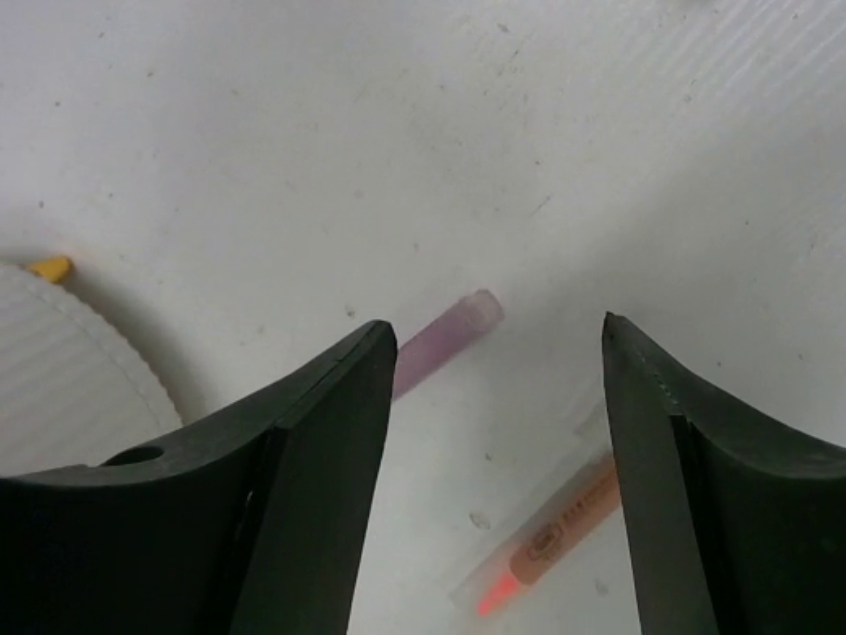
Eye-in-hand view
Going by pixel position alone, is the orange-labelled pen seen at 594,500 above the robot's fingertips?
no

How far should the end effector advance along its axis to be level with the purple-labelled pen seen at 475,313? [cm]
2.5

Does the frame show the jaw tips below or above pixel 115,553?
above

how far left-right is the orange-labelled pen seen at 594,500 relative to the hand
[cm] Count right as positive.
+2.8

